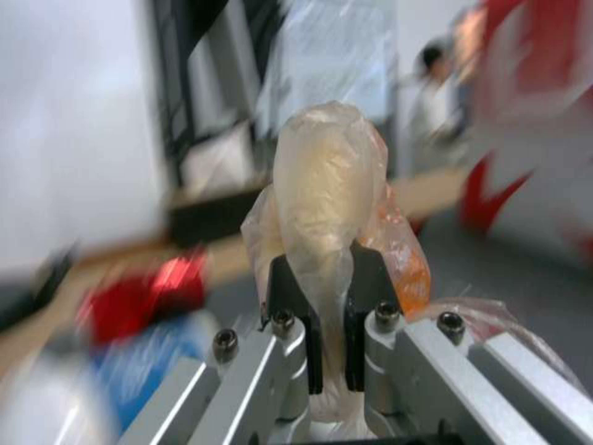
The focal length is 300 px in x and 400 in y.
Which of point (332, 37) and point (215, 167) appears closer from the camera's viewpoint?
point (215, 167)

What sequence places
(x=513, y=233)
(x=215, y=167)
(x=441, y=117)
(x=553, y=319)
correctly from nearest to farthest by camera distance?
1. (x=553, y=319)
2. (x=513, y=233)
3. (x=215, y=167)
4. (x=441, y=117)

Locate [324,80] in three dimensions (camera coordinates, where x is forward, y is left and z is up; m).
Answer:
(2.654, -0.262, 0.949)

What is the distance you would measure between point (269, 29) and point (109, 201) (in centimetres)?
93.9

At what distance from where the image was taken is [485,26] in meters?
0.466

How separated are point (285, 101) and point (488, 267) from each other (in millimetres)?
2272

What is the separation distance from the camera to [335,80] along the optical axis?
106.49 inches

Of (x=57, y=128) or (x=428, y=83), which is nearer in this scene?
(x=57, y=128)

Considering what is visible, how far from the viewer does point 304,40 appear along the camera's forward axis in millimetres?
2492

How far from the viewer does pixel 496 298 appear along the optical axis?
35.2cm

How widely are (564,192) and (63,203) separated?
0.773 meters

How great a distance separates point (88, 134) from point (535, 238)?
719mm

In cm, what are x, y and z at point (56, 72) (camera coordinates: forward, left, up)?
(51.3, 41.0, 19.6)

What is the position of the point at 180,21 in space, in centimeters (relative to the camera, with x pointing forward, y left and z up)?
(69.9, 26.8, 35.4)

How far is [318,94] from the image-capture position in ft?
8.696

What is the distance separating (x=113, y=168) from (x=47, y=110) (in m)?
0.129

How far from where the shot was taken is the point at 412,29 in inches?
117.91

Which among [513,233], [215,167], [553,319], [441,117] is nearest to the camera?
[553,319]

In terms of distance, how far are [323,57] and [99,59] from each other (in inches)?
91.09

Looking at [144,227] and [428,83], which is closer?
[144,227]

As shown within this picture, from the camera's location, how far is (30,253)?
0.539m

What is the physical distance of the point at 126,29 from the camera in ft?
1.796

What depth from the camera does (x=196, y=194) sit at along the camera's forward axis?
547 millimetres
